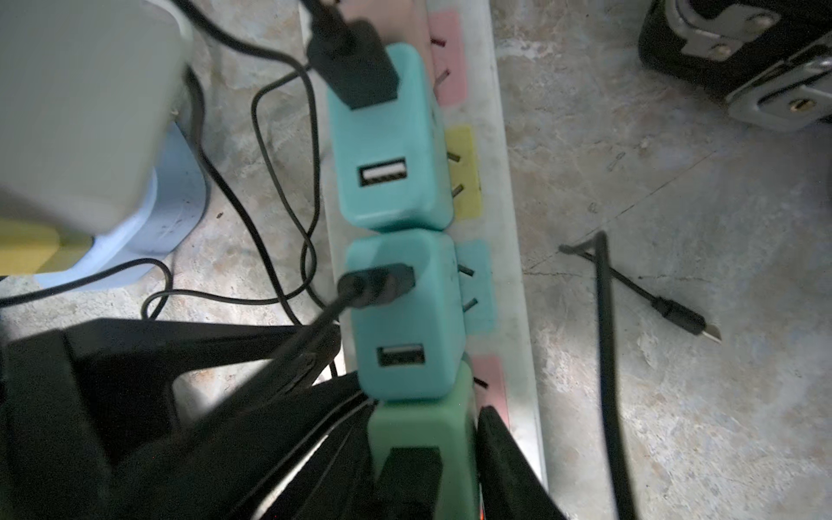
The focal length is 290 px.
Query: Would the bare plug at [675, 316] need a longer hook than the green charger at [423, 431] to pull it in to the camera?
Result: yes
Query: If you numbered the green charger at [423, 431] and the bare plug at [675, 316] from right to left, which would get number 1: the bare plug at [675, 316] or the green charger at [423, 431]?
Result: the bare plug
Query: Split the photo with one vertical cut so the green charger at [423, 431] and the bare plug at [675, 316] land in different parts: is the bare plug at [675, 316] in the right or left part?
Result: right
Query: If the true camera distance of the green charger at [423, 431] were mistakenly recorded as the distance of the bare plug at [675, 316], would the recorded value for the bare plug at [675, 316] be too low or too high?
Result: too low
